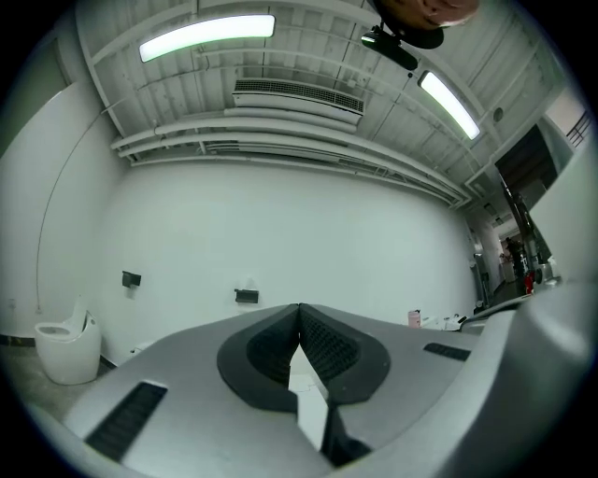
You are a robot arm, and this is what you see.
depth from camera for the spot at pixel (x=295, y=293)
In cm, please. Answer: 108.5cm from the camera.
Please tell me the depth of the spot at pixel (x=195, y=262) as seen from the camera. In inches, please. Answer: It's about 40.9in away.
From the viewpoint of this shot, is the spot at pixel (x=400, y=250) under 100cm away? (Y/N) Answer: N
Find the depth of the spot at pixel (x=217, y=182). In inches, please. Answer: About 54.9in from the camera.
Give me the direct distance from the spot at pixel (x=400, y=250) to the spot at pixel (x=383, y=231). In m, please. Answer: 0.311m
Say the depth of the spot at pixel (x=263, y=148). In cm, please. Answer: 152.6cm from the camera.
